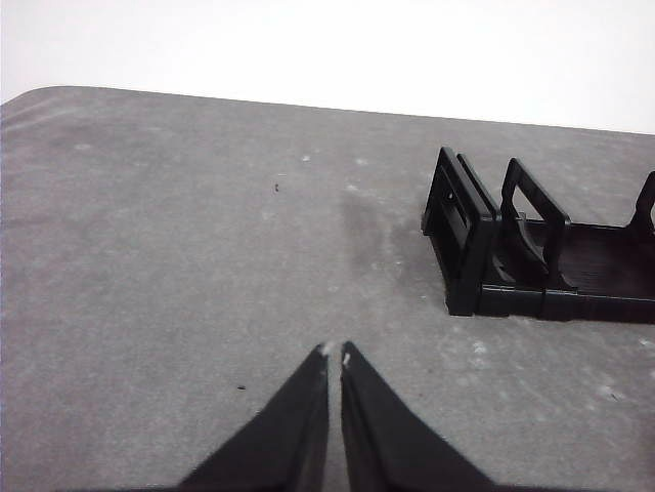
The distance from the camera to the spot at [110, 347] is 27.1 centimetres.
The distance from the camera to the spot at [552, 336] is 31.7 centimetres.
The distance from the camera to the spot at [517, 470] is 23.0 centimetres.
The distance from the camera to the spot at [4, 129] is 52.3 centimetres.
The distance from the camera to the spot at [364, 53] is 67.2 centimetres.
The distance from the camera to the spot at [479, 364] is 28.9 centimetres.
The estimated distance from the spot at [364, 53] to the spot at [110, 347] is 55.1 centimetres.
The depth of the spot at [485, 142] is 64.5 centimetres.
